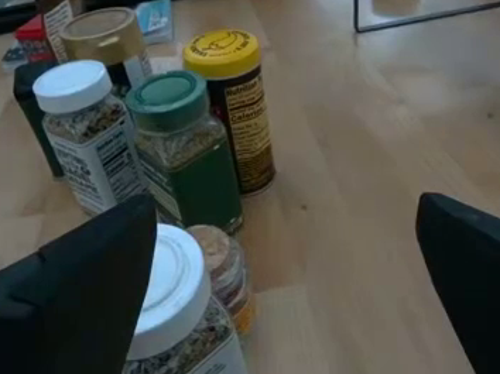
Input: how far forward must the claw go to be level with the white-lid jar located at (171, 301)
Output: approximately 14 mm
Input: Compute the x-y correction (tool frame, no approach) needed to point the gripper at the white-lid jar located at (171, 301).
Output: 31 mm left, 38 mm down
